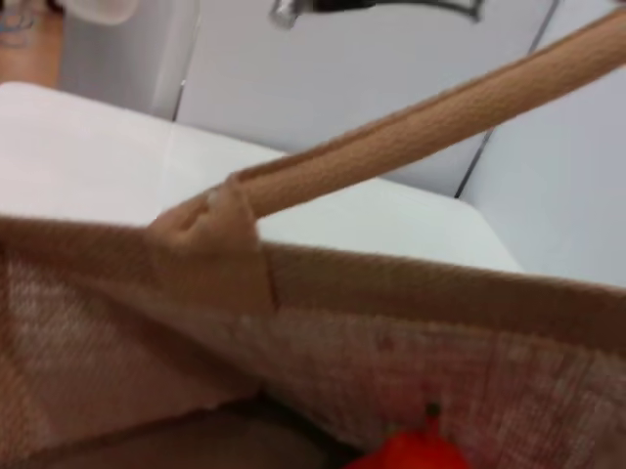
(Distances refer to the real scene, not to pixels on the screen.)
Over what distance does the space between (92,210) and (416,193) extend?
0.419 m

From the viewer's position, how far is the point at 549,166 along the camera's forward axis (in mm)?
657

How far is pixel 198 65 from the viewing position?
0.672 m

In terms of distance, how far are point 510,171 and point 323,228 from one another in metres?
0.278

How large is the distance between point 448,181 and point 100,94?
492 millimetres

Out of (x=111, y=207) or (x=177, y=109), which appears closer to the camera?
(x=111, y=207)

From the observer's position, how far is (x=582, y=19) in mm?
650

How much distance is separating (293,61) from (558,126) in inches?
12.00

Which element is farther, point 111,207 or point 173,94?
point 173,94

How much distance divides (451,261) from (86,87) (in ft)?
1.942

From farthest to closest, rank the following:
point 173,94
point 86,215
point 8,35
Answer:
point 8,35, point 173,94, point 86,215

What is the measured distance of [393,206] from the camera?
0.694 metres

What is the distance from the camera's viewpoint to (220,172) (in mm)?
616

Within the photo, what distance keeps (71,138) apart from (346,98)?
316 mm

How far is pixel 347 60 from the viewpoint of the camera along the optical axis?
2.285ft

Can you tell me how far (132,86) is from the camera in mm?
729

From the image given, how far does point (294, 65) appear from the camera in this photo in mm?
690

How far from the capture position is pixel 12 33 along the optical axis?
2.656m

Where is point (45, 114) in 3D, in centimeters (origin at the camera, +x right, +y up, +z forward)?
(-27.3, 12.1, 59.5)

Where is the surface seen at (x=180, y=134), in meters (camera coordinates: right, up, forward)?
(-0.156, 0.114, 0.667)

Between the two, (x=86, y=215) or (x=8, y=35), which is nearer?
(x=86, y=215)

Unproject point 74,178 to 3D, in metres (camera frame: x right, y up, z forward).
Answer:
(-0.207, 0.049, 0.506)

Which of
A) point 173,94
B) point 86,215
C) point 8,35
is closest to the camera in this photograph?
point 86,215
